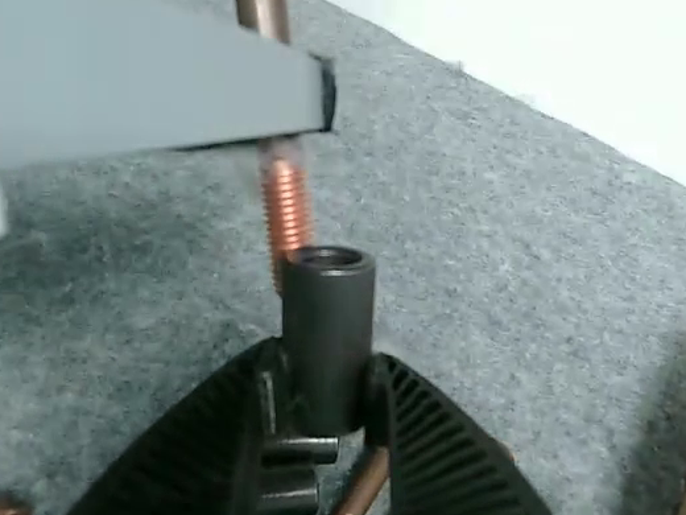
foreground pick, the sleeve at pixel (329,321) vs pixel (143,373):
sleeve at pixel (329,321)
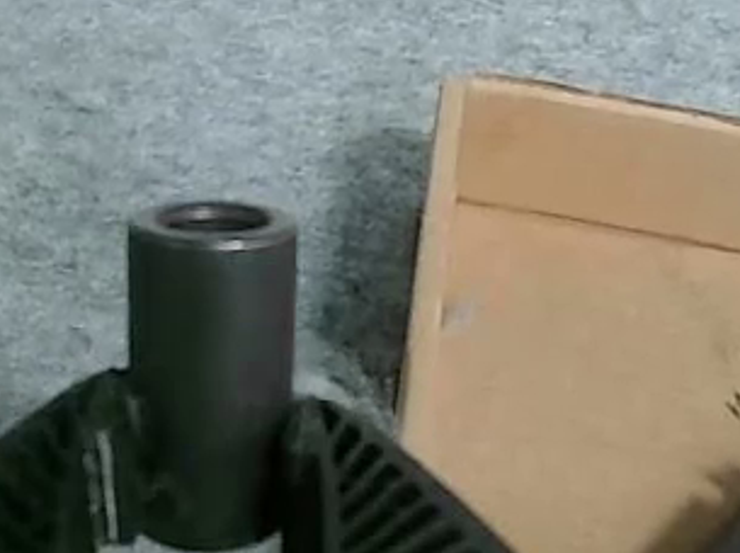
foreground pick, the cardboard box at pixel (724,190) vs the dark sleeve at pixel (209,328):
dark sleeve
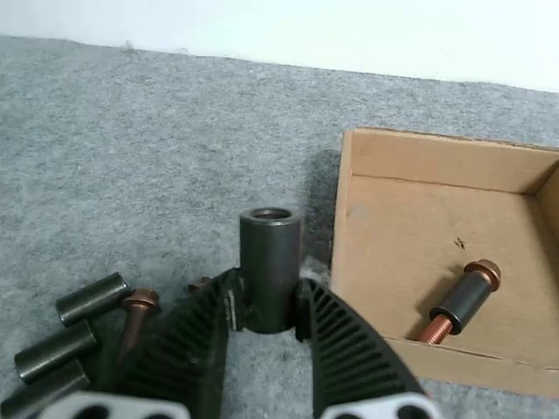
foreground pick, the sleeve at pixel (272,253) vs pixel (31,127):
sleeve at pixel (272,253)
